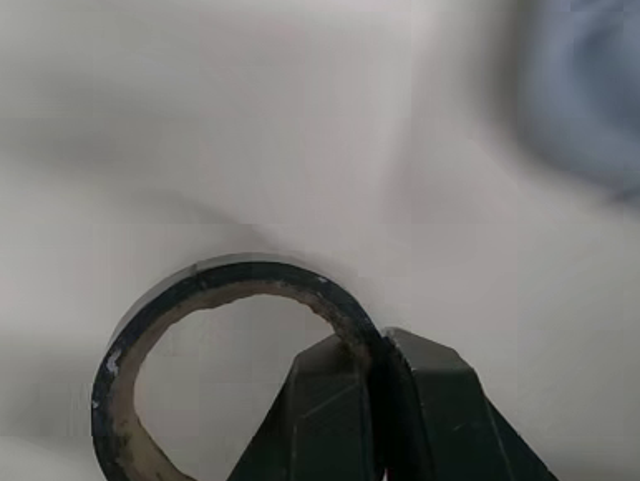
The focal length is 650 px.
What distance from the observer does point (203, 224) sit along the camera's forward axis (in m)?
0.12

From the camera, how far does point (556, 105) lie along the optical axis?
0.408 ft

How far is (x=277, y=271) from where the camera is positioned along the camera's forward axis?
0.09 metres

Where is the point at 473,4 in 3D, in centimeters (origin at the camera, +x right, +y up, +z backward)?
(3.1, 4.8, -13.9)

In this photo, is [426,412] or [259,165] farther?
[259,165]

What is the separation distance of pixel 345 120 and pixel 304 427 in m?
0.08

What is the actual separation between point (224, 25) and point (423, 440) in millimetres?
98

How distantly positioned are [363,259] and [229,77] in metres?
0.04

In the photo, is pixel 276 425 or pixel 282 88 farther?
pixel 282 88

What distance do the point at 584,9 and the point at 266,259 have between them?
7.8cm

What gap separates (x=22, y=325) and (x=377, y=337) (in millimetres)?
66

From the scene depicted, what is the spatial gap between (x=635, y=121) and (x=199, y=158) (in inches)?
3.28

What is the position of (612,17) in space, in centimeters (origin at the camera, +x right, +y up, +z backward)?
(5.7, 4.3, -13.1)

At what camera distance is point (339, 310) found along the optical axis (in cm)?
8.8

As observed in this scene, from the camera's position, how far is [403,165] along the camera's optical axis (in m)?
0.13

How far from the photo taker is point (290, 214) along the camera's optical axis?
0.12 metres

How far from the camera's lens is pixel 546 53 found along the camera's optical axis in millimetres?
125

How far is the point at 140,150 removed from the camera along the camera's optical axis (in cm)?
12.5

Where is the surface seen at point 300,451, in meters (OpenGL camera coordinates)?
(-0.002, -0.021, -0.064)

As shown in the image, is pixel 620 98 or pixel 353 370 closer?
pixel 353 370

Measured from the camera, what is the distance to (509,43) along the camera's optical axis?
13.6cm
